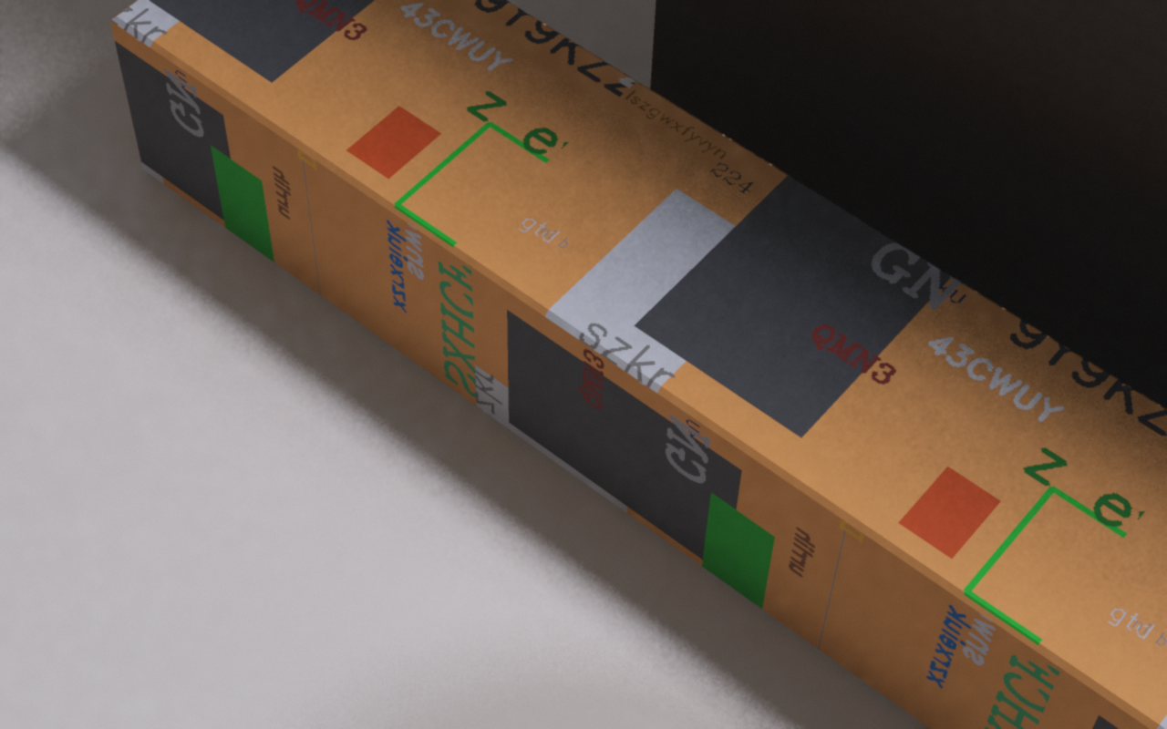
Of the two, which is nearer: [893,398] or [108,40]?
[893,398]

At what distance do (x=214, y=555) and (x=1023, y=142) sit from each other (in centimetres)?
13.2

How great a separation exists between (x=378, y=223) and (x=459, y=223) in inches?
0.55

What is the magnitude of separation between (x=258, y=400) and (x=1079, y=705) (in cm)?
13.4

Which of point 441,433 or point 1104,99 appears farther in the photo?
point 441,433

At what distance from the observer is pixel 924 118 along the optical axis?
327 millimetres

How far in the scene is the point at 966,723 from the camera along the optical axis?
0.30 metres

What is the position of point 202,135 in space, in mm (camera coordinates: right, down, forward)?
(-59, -36, 344)

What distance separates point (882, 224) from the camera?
0.35 m

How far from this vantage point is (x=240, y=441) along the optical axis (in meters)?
0.34

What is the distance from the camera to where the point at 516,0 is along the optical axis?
39.3cm

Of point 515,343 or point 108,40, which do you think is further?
point 108,40

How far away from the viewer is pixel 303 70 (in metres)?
0.33

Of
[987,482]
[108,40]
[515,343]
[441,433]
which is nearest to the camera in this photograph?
[987,482]

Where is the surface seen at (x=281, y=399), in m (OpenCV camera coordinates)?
(-0.047, 0.005, 0.343)

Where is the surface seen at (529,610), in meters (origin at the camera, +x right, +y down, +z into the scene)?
(-0.008, 0.036, 0.322)

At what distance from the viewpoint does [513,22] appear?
339 mm

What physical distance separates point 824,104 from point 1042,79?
0.04m

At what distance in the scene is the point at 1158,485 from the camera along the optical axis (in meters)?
0.29

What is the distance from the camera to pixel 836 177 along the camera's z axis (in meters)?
0.35

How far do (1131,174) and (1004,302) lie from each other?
0.136 feet

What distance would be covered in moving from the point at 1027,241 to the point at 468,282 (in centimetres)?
8.4

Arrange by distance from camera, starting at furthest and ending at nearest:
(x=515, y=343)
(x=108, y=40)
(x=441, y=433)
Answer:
(x=108, y=40)
(x=441, y=433)
(x=515, y=343)
